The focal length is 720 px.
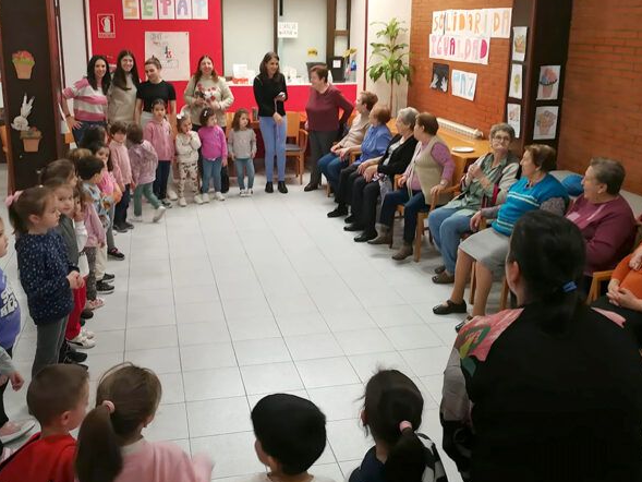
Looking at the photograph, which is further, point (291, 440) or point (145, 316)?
point (145, 316)

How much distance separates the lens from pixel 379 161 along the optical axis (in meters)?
7.05

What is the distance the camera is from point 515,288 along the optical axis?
5.92 feet

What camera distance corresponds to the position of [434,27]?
8.62 meters

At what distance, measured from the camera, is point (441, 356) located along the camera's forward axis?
4483 mm

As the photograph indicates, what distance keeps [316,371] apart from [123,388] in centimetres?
226

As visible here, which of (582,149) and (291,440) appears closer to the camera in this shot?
(291,440)

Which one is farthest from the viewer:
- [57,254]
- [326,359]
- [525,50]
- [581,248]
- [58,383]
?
[525,50]

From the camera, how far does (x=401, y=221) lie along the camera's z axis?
7.59m

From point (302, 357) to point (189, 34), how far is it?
692 cm

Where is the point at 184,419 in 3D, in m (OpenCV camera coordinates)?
(-0.71, 0.93, 3.72)

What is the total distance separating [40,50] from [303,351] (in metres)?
3.89

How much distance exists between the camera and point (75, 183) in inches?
171

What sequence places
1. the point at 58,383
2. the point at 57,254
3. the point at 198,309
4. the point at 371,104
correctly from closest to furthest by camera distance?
1. the point at 58,383
2. the point at 57,254
3. the point at 198,309
4. the point at 371,104

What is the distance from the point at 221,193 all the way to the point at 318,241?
2.16 meters

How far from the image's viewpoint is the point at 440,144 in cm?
622

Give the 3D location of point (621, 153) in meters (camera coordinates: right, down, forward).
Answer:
(2.30, -0.67, 5.53)

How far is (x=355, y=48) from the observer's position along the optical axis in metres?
10.5

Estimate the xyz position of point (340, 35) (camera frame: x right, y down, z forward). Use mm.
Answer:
(313, -3283, 11481)

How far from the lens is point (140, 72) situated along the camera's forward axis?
1005 centimetres

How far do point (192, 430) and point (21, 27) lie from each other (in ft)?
14.4

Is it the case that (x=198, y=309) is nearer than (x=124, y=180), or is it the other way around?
(x=198, y=309)

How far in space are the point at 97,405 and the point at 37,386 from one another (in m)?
0.34
